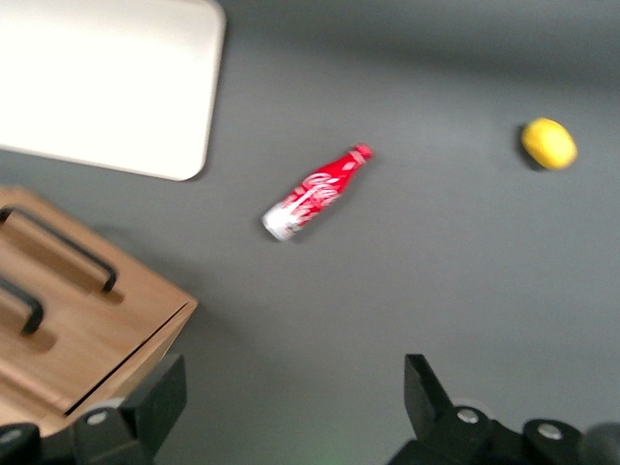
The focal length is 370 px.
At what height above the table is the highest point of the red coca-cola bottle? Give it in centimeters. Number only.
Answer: 4.6
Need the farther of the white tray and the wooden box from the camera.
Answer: white tray
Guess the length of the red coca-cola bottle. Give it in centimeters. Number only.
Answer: 19.5
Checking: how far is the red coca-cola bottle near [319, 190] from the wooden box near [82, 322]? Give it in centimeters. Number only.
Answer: 34.4
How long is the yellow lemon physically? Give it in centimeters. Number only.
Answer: 8.5
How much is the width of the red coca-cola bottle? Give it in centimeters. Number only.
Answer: 5.3
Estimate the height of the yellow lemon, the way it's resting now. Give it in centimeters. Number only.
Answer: 4.5
